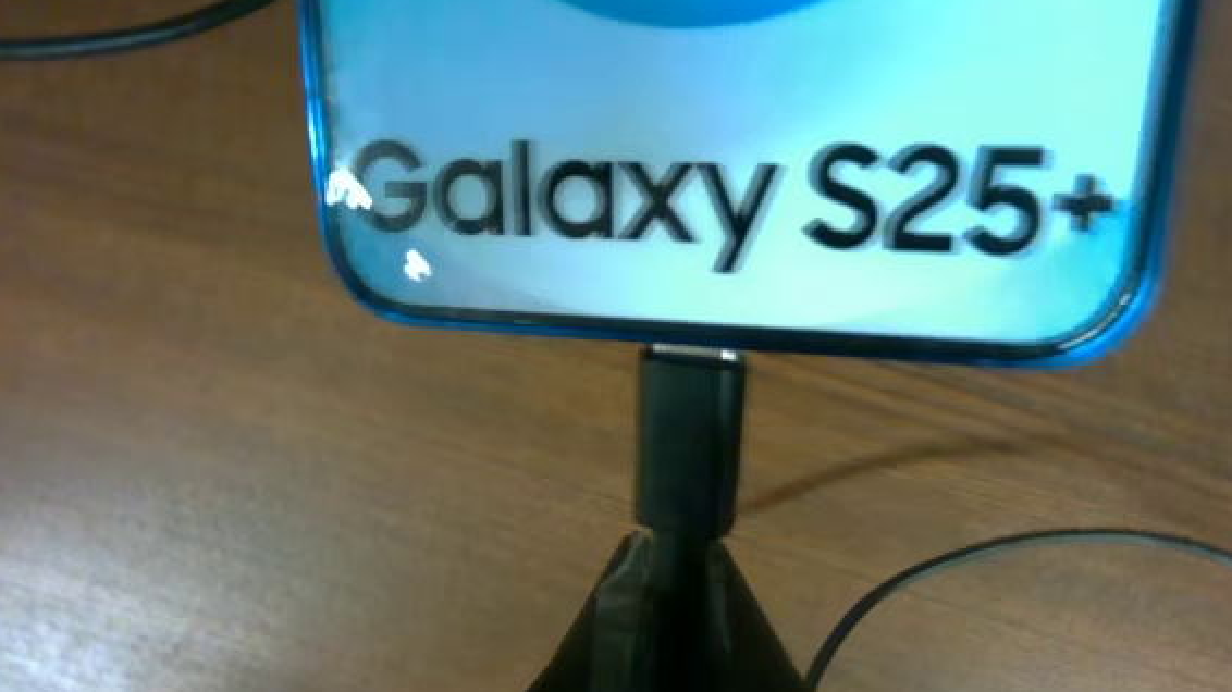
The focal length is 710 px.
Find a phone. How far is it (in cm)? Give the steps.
Position in the image: (797, 138)
Edge pixels: (312, 142), (1176, 142)
Apparent size = 1176 - 312 = 864 px
Physical size ≈ 7.6 cm
Distance = focal length * physical size / apparent size = 710 * 7.6 / 864 = 6.2 cm
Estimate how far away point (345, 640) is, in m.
0.302
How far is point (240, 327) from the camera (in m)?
0.338
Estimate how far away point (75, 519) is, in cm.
32.2
